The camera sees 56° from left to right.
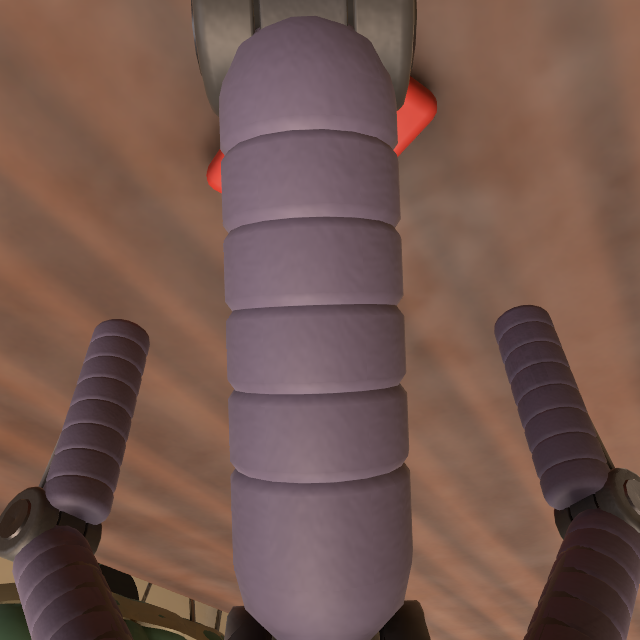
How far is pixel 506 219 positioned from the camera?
0.626ft

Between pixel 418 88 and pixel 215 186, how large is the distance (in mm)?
60

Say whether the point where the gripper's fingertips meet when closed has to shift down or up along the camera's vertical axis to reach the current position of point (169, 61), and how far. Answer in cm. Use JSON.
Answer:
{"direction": "up", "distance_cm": 4.6}

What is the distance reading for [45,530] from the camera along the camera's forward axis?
115 mm

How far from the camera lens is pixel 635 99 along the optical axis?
161 millimetres

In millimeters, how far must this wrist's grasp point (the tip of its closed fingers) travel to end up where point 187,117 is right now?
59

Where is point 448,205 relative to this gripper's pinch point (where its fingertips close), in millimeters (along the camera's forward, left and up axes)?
(55, -40, 17)

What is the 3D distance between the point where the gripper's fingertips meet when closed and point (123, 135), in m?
0.072

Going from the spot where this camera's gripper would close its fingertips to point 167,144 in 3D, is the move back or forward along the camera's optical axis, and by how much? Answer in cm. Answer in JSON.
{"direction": "forward", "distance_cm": 3.7}

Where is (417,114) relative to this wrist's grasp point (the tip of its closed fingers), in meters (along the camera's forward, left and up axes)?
(0.020, -0.025, 0.034)

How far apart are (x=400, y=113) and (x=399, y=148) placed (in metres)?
0.010

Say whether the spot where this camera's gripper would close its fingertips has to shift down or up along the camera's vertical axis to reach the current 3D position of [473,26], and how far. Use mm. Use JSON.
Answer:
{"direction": "up", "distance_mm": 53}

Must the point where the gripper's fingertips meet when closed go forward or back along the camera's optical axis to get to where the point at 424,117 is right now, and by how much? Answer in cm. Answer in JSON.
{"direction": "forward", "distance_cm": 2.1}

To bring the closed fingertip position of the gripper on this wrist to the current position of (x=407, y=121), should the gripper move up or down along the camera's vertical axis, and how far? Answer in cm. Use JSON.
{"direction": "up", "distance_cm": 3.2}

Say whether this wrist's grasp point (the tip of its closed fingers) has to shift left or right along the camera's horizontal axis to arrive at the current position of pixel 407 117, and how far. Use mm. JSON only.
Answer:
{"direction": "right", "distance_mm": 23}

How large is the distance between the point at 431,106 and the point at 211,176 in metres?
0.061

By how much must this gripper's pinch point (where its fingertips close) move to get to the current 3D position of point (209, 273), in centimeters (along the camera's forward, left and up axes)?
(7.5, 3.7, -0.2)

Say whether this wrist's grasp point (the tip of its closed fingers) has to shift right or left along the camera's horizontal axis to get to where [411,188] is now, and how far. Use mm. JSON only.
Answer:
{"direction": "right", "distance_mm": 28}

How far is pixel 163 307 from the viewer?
0.717 ft

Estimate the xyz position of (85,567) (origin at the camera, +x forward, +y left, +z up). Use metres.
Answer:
(0.108, 0.042, -0.044)
